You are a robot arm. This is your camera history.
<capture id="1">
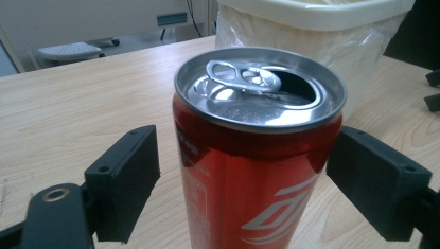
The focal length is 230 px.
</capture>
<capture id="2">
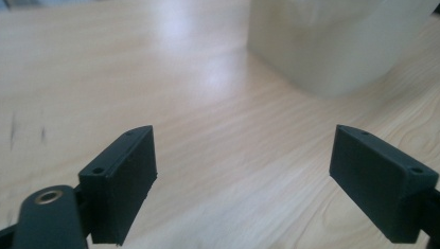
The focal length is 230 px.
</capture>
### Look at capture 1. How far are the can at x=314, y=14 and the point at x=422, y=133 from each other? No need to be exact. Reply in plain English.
Taking depth into account, the can at x=314, y=14 and the point at x=422, y=133 are 251 millimeters apart.

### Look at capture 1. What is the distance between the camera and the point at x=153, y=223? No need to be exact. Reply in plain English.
The distance from the camera to the point at x=153, y=223 is 196 millimeters.

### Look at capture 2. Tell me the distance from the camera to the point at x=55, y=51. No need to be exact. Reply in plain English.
The point at x=55, y=51 has a depth from the camera of 273 millimeters.

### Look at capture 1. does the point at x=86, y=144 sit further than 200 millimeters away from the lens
Yes.

